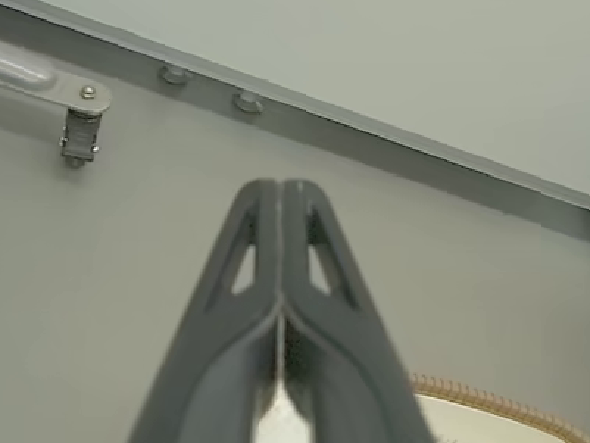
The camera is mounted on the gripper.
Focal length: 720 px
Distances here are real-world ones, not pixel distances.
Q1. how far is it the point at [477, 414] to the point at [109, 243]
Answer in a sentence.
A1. The point at [477, 414] and the point at [109, 243] are 36.8 cm apart.

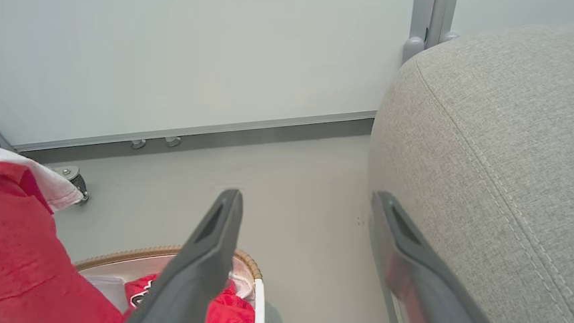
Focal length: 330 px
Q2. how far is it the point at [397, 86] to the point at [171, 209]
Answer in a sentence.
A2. The point at [397, 86] and the point at [171, 209] are 53.2 cm apart.

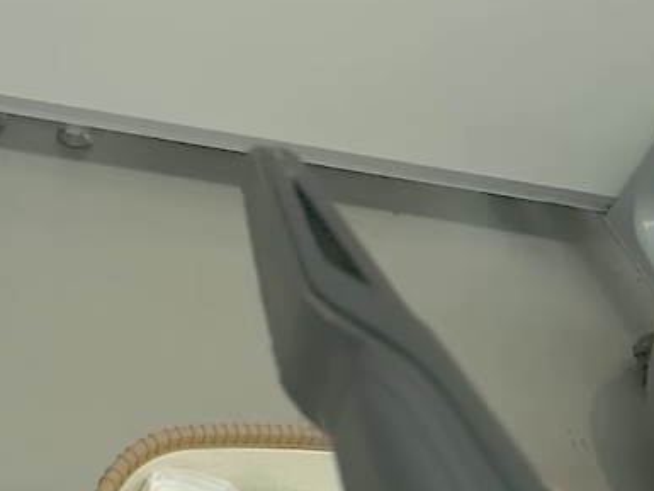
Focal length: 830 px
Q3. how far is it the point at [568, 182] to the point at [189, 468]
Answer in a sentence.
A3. The point at [568, 182] and the point at [189, 468] are 61.0 cm apart.

